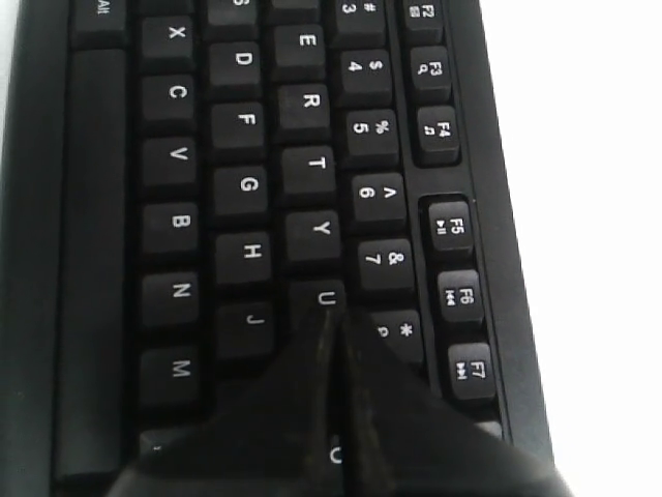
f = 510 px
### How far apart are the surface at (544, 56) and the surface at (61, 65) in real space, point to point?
6.2 in

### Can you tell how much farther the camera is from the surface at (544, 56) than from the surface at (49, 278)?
1.7 in

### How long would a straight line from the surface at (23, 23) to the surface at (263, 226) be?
3.9 in

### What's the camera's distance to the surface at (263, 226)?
5.5 in

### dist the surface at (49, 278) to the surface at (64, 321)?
0.5 in

